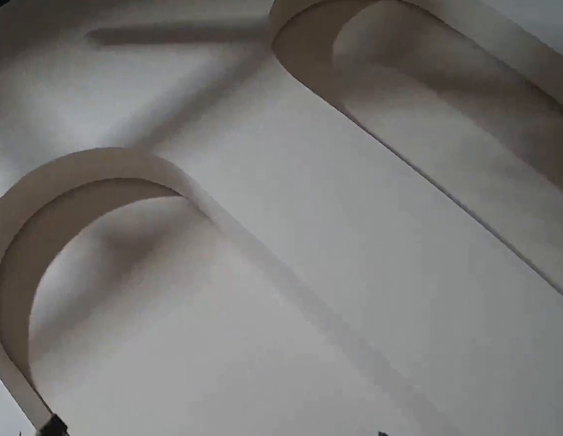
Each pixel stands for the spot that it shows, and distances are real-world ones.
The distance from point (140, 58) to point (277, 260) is 0.89 metres.
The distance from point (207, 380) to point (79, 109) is 0.99 metres.
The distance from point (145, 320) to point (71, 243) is 0.39 metres.
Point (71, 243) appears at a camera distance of 1.55 metres.
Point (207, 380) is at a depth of 1.35 metres.
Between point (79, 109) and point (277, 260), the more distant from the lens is point (79, 109).
